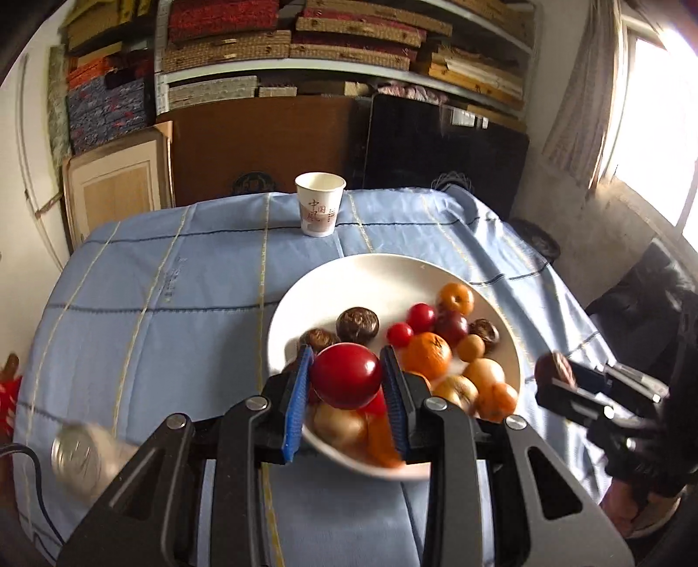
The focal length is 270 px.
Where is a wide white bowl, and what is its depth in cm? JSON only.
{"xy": [306, 297], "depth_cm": 27.6}
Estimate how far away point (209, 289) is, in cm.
30.6
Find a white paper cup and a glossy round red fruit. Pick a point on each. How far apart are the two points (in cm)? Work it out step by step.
White paper cup: pixel (319, 203), depth ≈ 36.3 cm
Glossy round red fruit: pixel (346, 375), depth ≈ 10.2 cm
Difference in the image plane ≈ 15.7 cm
Depth difference = 36.3 - 10.2 = 26.1 cm
Distance = √(difference in the image plane² + depth difference²) = √(15.7² + 26.1²) = 30.5 cm
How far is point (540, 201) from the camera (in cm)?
121.2
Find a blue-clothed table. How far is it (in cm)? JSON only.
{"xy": [175, 284], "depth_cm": 30.4}
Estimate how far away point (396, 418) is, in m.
0.083
